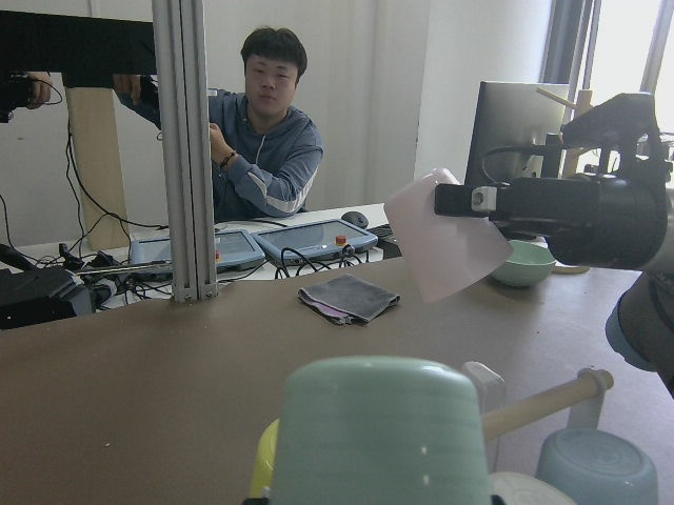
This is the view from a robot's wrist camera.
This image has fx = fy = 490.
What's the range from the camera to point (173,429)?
0.502 meters

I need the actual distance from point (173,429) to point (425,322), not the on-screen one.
0.397 meters

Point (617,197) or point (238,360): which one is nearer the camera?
point (617,197)

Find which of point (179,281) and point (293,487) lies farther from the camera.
point (179,281)

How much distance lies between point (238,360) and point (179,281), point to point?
0.190 meters

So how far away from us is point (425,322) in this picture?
0.746 meters

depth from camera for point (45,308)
0.728 meters

